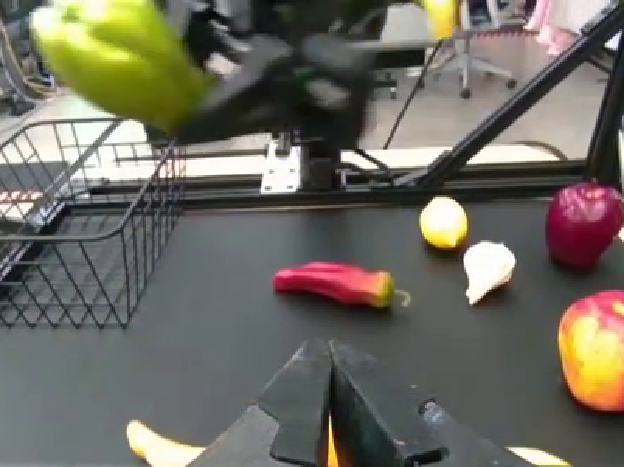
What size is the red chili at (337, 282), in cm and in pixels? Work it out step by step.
Real size ≈ 12.4 cm
Edge pixels: (276, 272), (395, 292)
Apparent size = √((395 − 276)² + (292 − 272)²) = 121 px
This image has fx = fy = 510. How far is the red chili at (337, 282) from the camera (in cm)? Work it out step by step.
Distance = focal length × real size / apparent size = 510 × 12.4 / 121 = 52.3 cm
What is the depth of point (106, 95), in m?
0.26
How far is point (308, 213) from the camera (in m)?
0.67
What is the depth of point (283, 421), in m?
0.07
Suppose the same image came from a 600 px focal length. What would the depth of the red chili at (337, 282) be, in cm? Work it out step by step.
Distance = focal length × real size / apparent size = 600 × 12.4 / 121 = 61.5 cm
